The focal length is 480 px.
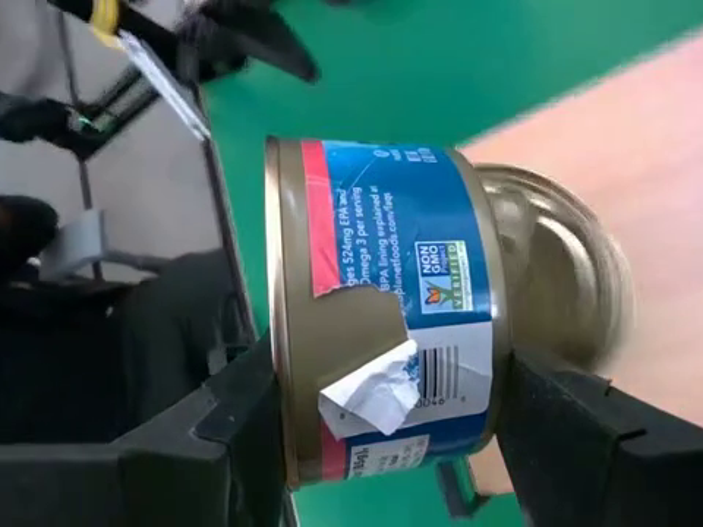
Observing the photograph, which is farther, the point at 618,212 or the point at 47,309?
the point at 47,309

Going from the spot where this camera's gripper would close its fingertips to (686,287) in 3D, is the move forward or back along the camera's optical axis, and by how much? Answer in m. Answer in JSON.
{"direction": "forward", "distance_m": 0.114}

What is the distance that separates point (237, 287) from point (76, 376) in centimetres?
37.0

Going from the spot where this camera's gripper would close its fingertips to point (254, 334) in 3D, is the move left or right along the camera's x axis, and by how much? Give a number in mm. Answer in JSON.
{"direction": "left", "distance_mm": 124}

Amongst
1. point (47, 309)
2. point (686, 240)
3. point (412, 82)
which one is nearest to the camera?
point (686, 240)

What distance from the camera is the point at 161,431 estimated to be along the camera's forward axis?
0.198ft

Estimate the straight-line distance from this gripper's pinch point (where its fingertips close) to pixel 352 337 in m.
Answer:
0.028

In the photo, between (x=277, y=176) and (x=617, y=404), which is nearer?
(x=617, y=404)

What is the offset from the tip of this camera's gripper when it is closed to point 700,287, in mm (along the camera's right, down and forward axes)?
(153, -7, 111)

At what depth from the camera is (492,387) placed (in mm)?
92

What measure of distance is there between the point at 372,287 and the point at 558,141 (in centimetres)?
21.9

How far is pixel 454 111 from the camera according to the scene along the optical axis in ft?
1.505

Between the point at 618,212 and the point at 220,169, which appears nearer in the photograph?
the point at 618,212

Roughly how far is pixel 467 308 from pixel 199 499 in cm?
5.5

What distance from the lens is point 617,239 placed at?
0.241 metres

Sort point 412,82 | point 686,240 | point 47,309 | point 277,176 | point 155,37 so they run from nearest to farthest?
1. point 277,176
2. point 686,240
3. point 412,82
4. point 155,37
5. point 47,309

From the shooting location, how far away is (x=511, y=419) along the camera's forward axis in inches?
3.52

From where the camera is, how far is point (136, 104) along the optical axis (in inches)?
29.56

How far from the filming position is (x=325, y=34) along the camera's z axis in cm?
55.6

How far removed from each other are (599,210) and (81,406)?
774 millimetres

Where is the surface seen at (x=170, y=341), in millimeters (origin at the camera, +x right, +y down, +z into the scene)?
(-310, 134, 807)

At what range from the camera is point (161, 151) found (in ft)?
5.968

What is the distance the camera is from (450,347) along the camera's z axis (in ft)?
0.286

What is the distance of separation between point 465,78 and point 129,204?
1.749 m

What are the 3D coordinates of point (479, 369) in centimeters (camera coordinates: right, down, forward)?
(2.4, 2.0, 9.0)

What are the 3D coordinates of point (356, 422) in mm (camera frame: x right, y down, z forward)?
(1, 29, 86)
